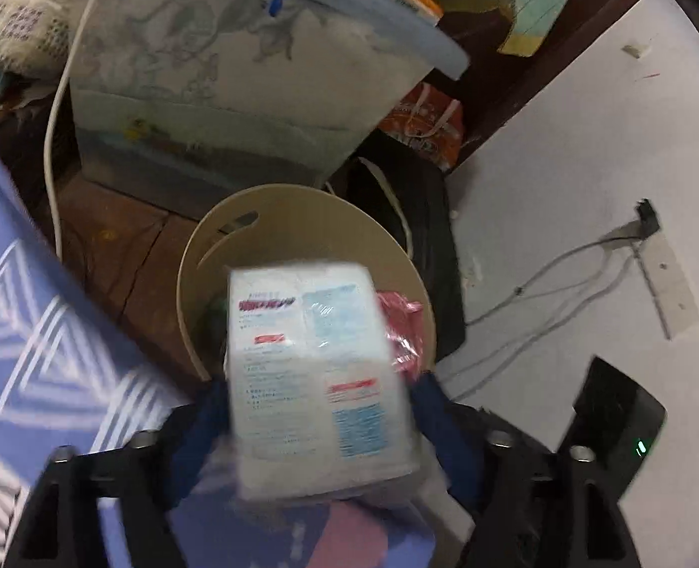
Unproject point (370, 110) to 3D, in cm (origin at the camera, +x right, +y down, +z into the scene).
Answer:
(2.4, -17.7, 27.9)

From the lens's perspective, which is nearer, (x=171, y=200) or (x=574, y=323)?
(x=171, y=200)

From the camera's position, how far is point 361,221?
28.9cm

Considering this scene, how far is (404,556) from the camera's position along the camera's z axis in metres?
0.127

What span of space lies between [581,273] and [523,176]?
14.59 inches

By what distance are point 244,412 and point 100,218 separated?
434 mm

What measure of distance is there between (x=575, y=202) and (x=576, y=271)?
7.36 inches

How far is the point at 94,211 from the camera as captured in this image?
342mm

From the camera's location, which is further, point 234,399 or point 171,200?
point 171,200

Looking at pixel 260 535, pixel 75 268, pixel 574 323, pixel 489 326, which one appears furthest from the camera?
pixel 489 326

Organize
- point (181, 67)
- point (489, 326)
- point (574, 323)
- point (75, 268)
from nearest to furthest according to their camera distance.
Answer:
point (181, 67), point (75, 268), point (574, 323), point (489, 326)

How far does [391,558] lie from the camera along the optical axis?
4.84 inches

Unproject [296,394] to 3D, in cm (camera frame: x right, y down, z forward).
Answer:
(-2.1, 4.4, 11.7)

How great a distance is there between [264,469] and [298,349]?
5.2 cm

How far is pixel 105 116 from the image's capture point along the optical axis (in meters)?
0.243

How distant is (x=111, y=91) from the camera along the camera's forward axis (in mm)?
216

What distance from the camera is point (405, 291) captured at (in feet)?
0.973

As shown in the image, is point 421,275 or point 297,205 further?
point 421,275

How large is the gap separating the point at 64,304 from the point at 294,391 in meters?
0.127

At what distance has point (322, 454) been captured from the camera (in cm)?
10.5

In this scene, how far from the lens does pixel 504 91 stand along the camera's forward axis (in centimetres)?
79.7

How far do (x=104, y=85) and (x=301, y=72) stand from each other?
230mm

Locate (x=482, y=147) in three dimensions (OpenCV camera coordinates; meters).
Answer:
(0.497, -0.506, 0.985)
